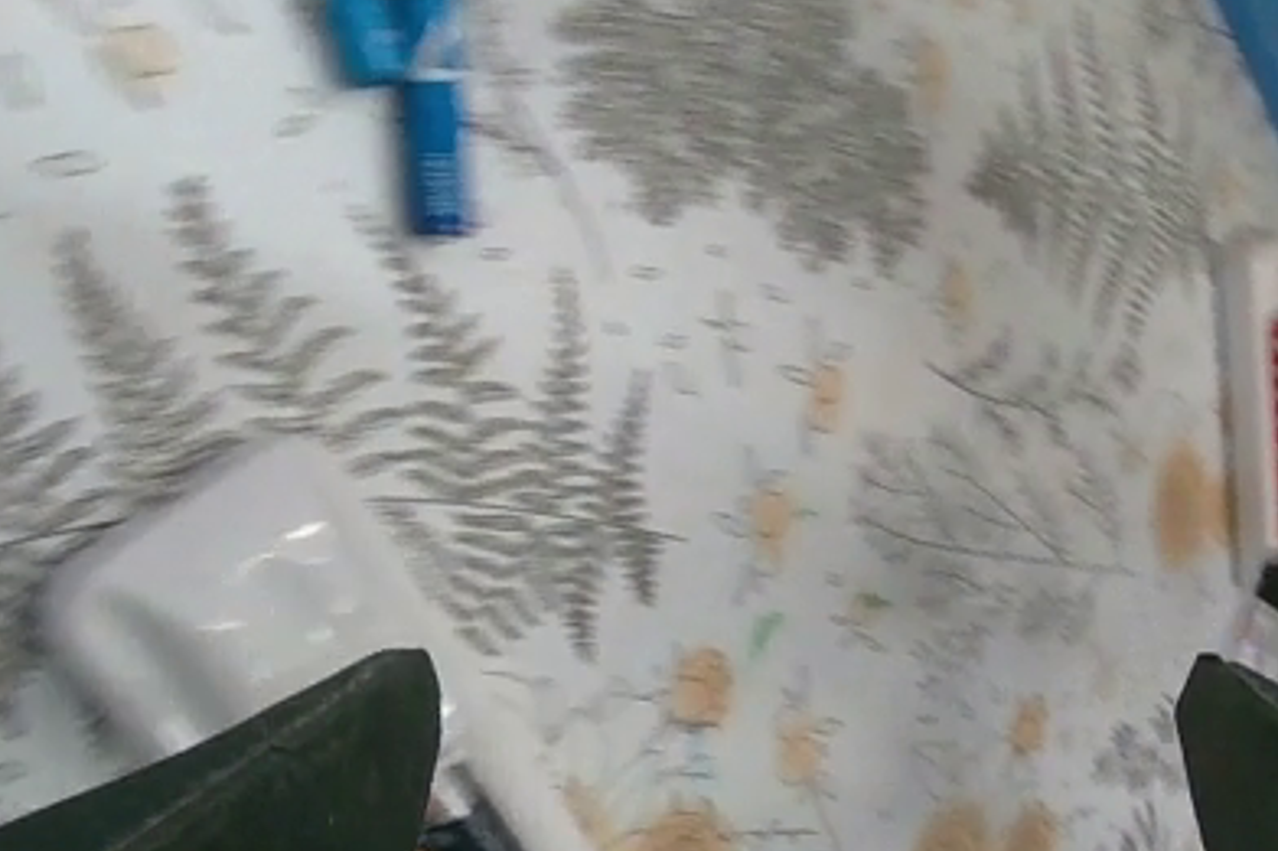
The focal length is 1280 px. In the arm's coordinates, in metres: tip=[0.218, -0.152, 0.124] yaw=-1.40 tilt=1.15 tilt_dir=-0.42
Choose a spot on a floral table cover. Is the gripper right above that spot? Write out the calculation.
Floral table cover: at (793, 448)
Going straight down, the gripper lands at: (384, 637)
Gap right in the image ≈ 0.117 m
Gap up in the image ≈ 0.035 m
Image right, in the arm's axes = (cos(yaw), sin(yaw)) = (cos(-1.40), sin(-1.40)) = (0.170, -0.985)
Image up, in the arm's axes = (-sin(yaw), cos(yaw)) = (0.985, 0.170)
Move = gap right × image right + gap up × image up = 0.117 × (0.170, -0.985) + 0.035 × (0.985, 0.170) = (0.054, -0.109) m
New position = tip + move = (0.218, -0.152) + (0.054, -0.109) = (0.272, -0.261) m
Distance to move = √(0.054² + (-0.109)²) = 0.122 m
Lined up (within 0.02 m)? 0.122 ≥ 0.02, so no
